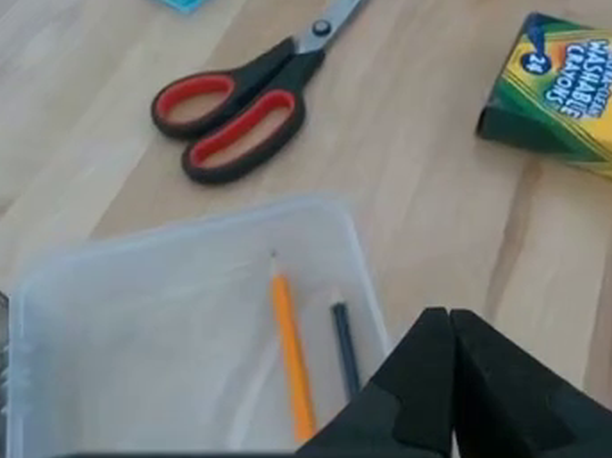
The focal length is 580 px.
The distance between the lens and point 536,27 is 286 mm.
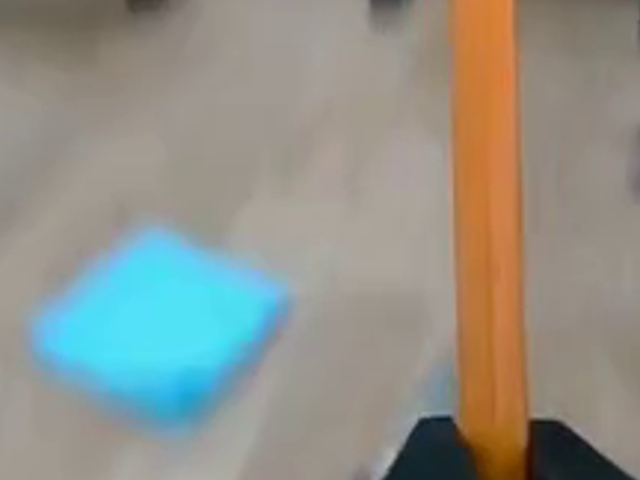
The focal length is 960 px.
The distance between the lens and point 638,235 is 419 mm.
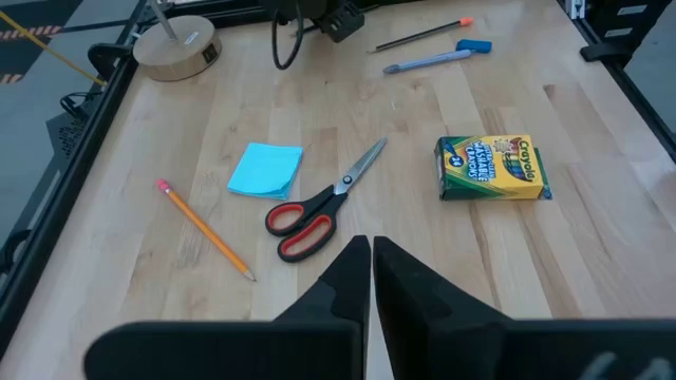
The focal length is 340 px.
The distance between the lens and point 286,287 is 347 mm.
